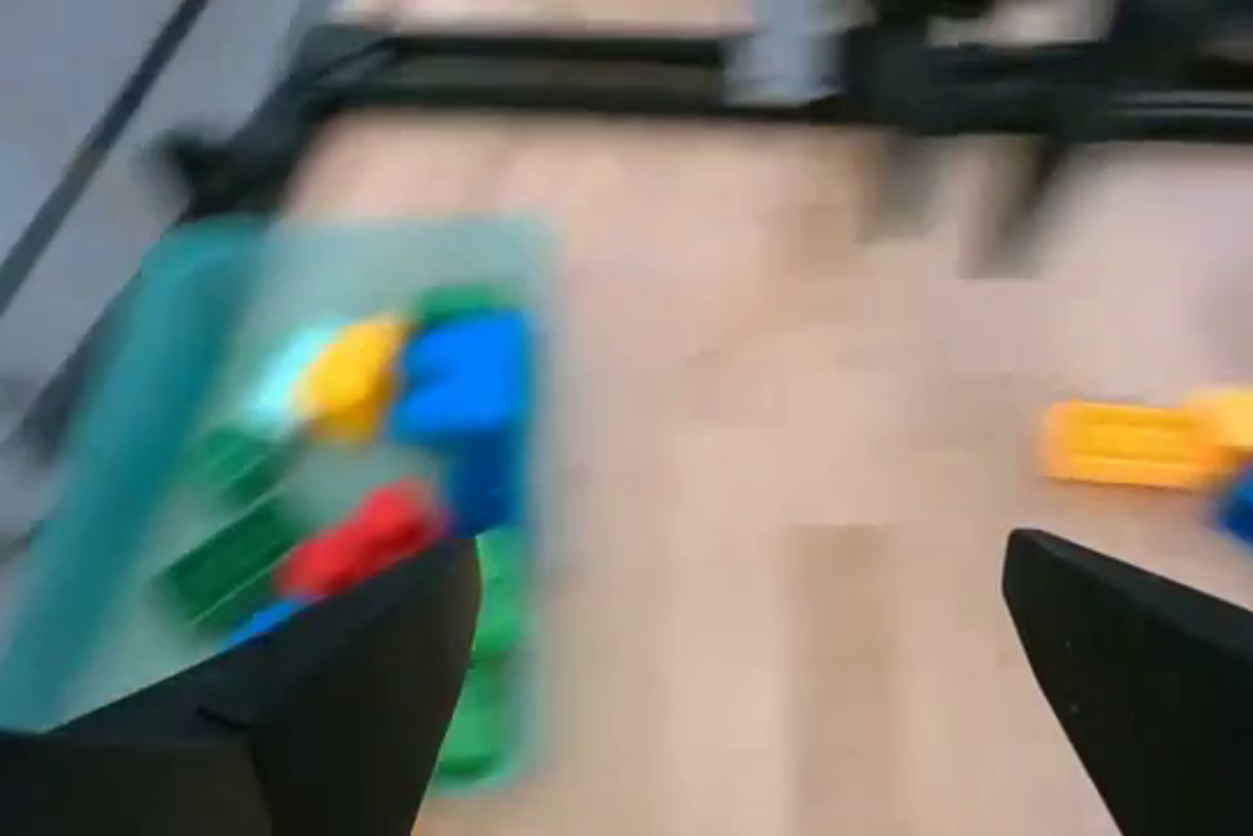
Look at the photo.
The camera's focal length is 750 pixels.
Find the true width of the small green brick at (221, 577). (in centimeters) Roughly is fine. 4 centimeters
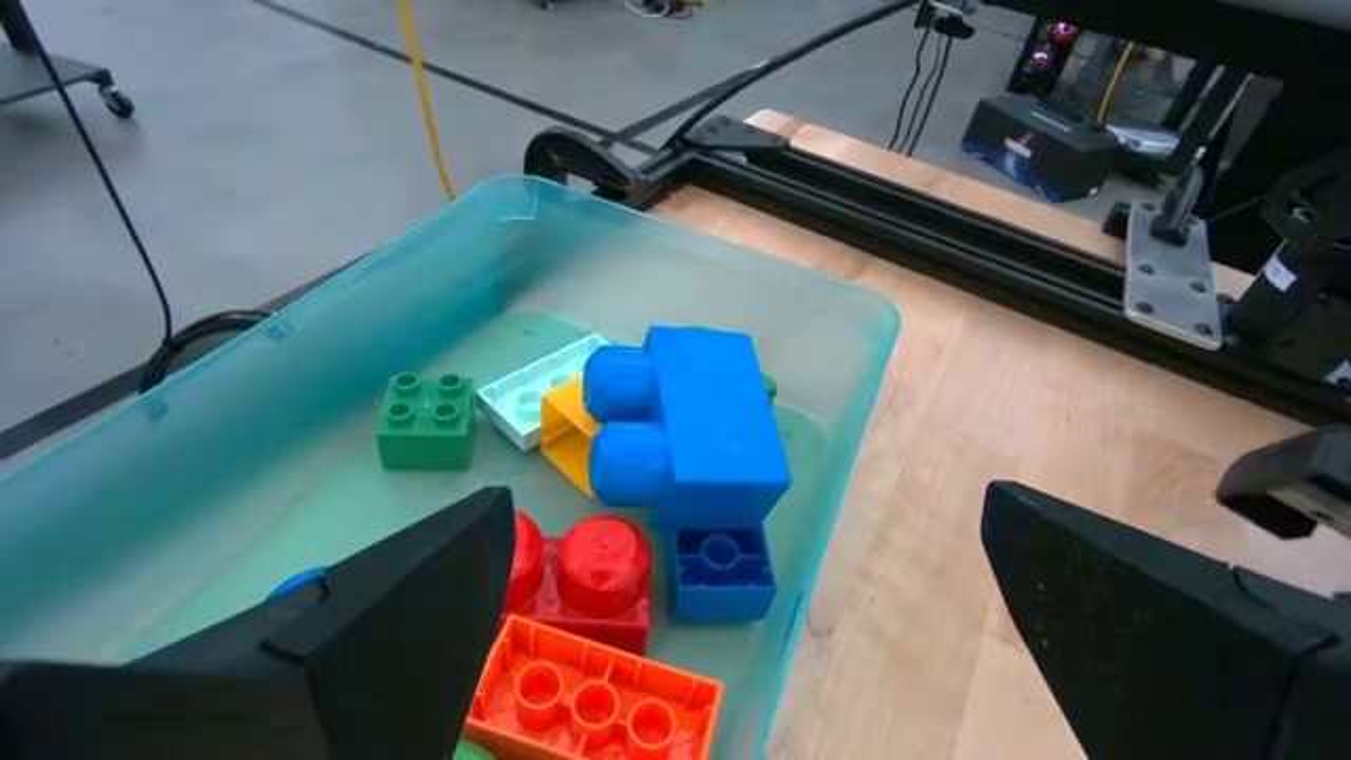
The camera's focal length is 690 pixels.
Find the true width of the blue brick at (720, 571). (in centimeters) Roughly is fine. 3 centimeters
